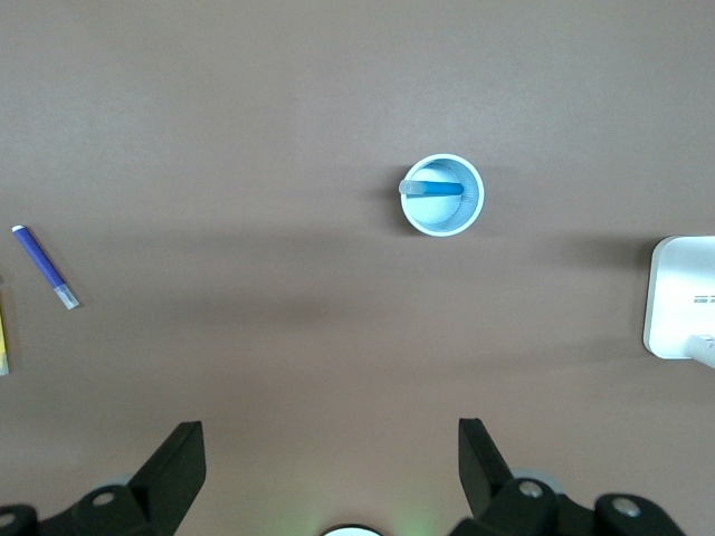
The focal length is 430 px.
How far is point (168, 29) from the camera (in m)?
0.534
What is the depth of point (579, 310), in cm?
59.0
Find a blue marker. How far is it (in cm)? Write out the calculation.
Position in the image: (20, 231)
Endpoints: (17, 226), (74, 306)
Size in the image = sqrt((74 - 17)^2 + (306 - 226)^2) = 98 px
Physical size: about 13.0 cm
Depth = focal length * physical size / size in the image = 430 * 13.0 / 98 = 57.0 cm
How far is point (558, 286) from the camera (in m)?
0.583
